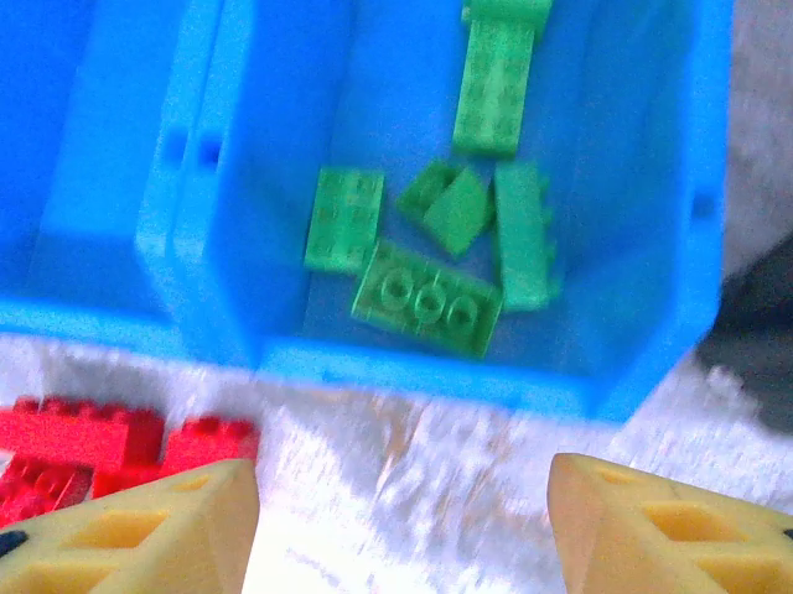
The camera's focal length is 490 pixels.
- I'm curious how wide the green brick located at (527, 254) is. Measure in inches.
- Somewhere near 0.8 in.
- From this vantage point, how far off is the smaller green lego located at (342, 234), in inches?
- 8.9 in.
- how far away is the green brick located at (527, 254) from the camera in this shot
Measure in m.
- Its depth is about 0.205 m.
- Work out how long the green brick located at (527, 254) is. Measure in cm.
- 6.5 cm or so.
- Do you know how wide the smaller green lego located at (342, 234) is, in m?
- That'd be about 0.031 m.
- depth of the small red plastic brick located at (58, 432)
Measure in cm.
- Roughly 21.6 cm.
